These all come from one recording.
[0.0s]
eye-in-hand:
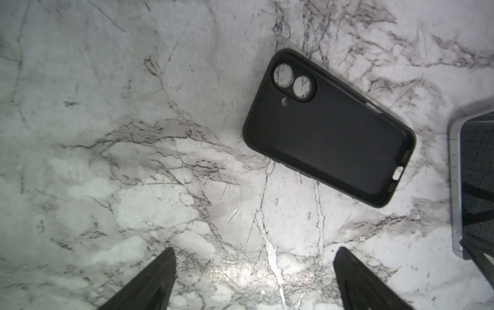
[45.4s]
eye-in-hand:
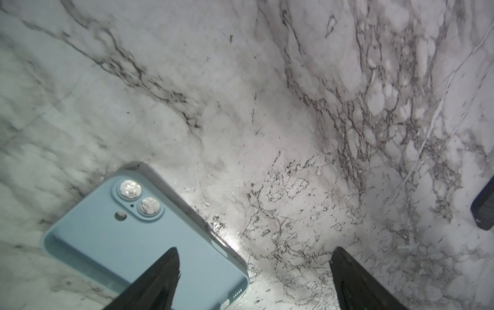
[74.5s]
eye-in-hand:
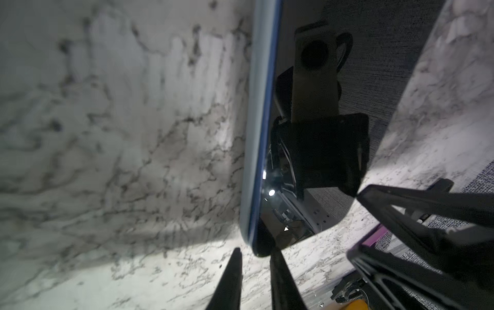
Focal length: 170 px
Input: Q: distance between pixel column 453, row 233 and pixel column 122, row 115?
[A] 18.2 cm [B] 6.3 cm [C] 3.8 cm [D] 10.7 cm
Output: A
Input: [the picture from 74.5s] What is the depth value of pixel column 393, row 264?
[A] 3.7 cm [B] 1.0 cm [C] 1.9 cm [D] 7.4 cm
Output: D
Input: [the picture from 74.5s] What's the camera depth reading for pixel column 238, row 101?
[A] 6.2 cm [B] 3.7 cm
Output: A
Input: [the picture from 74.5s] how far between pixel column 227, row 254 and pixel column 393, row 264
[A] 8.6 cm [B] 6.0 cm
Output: A
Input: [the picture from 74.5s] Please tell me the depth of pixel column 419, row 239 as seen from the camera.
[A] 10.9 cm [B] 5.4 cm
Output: A
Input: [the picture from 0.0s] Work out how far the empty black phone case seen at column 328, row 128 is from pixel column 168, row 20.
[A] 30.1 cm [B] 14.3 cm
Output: B
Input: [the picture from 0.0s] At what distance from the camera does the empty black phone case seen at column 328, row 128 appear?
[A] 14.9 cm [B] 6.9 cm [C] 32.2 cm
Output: A
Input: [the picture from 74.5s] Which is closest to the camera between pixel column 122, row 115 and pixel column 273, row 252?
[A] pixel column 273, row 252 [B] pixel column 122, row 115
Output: B
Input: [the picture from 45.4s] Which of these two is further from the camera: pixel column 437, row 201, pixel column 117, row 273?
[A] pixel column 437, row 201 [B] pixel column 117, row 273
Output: A
